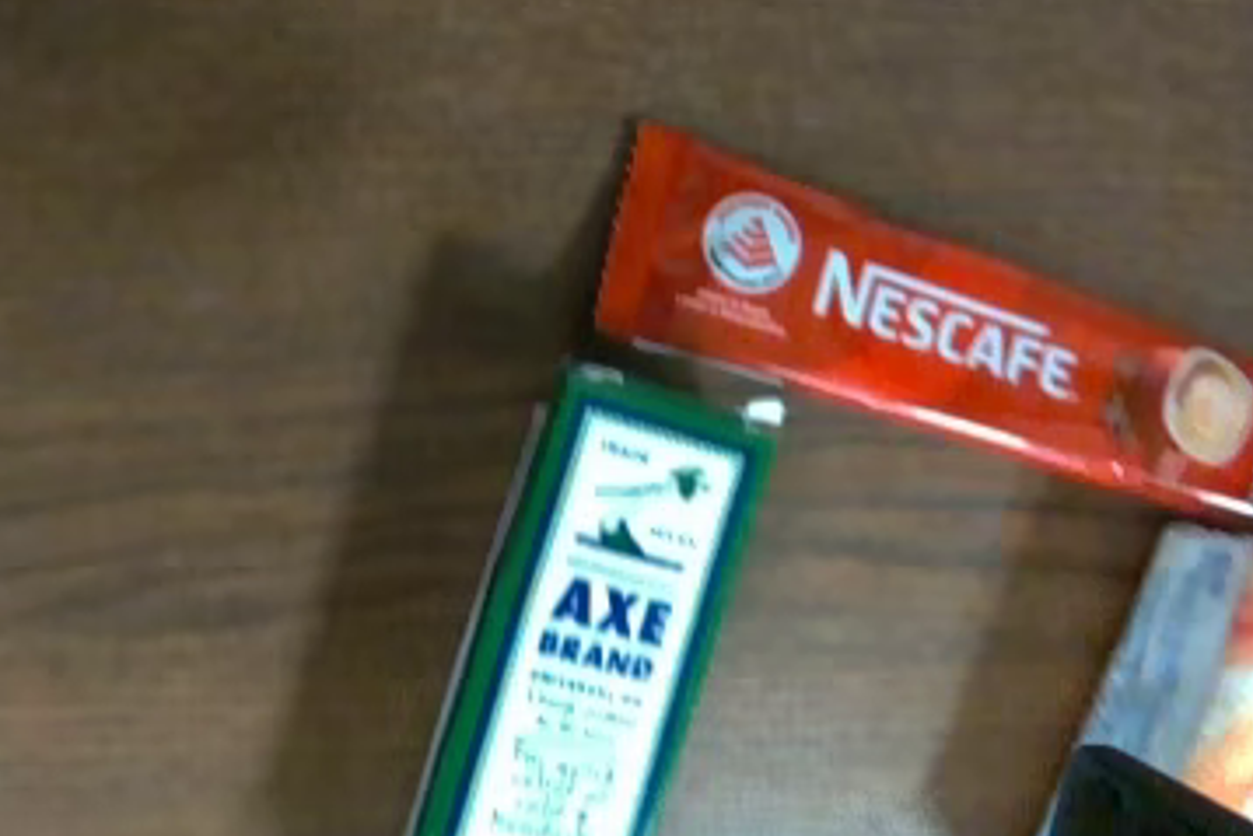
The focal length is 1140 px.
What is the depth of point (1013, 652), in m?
0.20
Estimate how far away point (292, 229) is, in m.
0.17
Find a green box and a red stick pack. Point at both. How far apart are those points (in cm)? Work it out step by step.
Green box: at (631, 501), depth ≈ 15.4 cm
Red stick pack: at (764, 285), depth ≈ 17.4 cm
Difference in the image plane ≈ 3.9 cm
Depth difference = 17.4 - 15.4 = 2.0 cm
Total distance = √(difference in the image plane² + depth difference²) = √(3.9² + 2.0²) = 4.4 cm
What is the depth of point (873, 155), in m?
0.19
